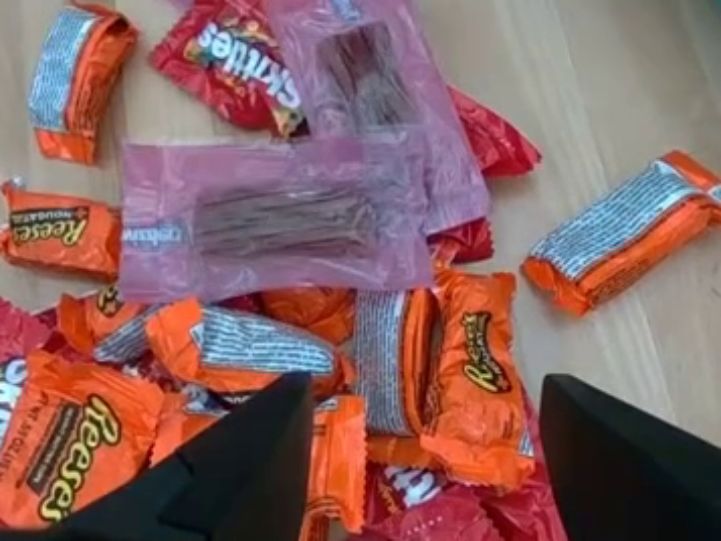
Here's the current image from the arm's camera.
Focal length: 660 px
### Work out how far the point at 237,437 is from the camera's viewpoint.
Approx. 7.8 centimeters

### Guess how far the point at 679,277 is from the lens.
Approx. 23.8 centimeters

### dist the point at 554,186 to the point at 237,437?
Approx. 20.3 centimeters

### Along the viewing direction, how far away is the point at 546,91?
Approx. 26.2 centimeters

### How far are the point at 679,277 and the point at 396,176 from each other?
Approx. 11.0 centimeters

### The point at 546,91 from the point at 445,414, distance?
Approx. 13.9 centimeters

